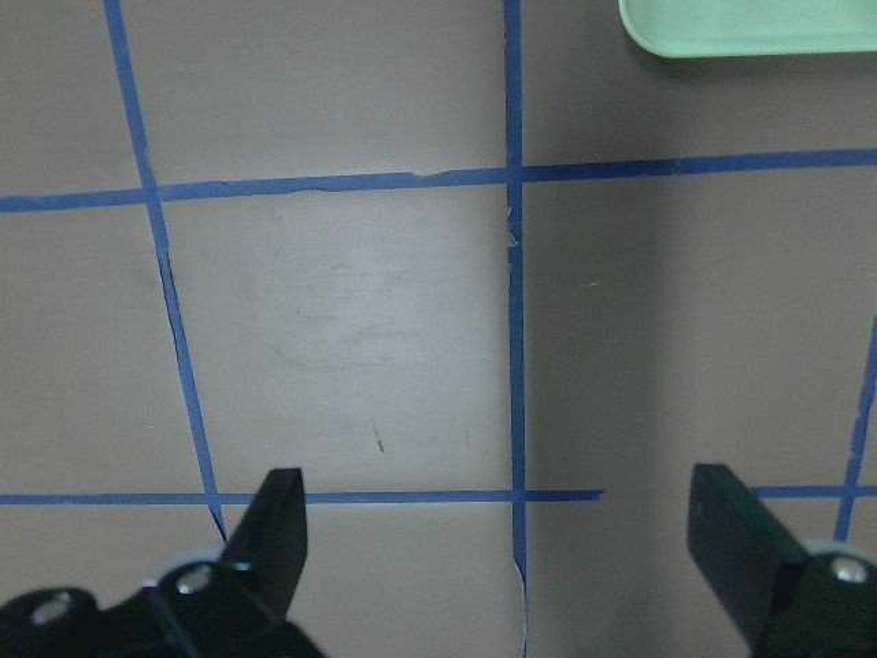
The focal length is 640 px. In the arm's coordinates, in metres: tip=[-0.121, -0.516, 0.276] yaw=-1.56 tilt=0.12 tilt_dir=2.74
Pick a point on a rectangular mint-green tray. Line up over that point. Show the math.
Rectangular mint-green tray: pixel (674, 28)
Where the gripper would land: (496, 254)
Gap right in the picture ≈ 0.103 m
Gap up in the picture ≈ 0.133 m
Picture right, in the arm's axes = (cos(yaw), sin(yaw)) = (cos(-1.56), sin(-1.56)) = (0.011, -1.000)
Picture up, in the arm's axes = (-sin(yaw), cos(yaw)) = (1.000, 0.011)
Move = gap right × picture right + gap up × picture up = 0.103 × (0.011, -1.000) + 0.133 × (1.000, 0.011) = (0.134, -0.102) m
Target = tip + move = (-0.121, -0.516) + (0.134, -0.102) = (0.013, -0.618) m
Length of the move = √(0.134² + (-0.102)²) = 0.168 m
Lined up before the move (within 0.02 m)? 0.168 ≥ 0.02, so no
